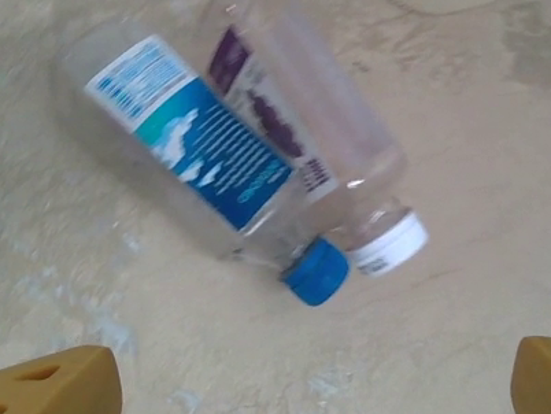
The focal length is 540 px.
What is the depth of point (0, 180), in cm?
24.7
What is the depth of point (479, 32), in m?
0.407
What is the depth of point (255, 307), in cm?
27.3
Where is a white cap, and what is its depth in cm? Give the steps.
Position in the image: (405, 240)
Edges: (358, 268), (423, 226)
Span in the image = sqrt((423 - 358)**2 + (268 - 226)**2) = 77 px
Real span ~ 3.8 cm
Depth = focal length * real span / span in the image = 540 * 3.8 / 77 = 26.6 cm
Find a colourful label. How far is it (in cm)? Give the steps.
Position in the image: (150, 91)
Edges: (117, 59), (263, 203)
Span in the image = sqrt((263 - 117)**2 + (203 - 59)**2) = 205 px
Real span ~ 8.8 cm
Depth = focal length * real span / span in the image = 540 * 8.8 / 205 = 23.2 cm
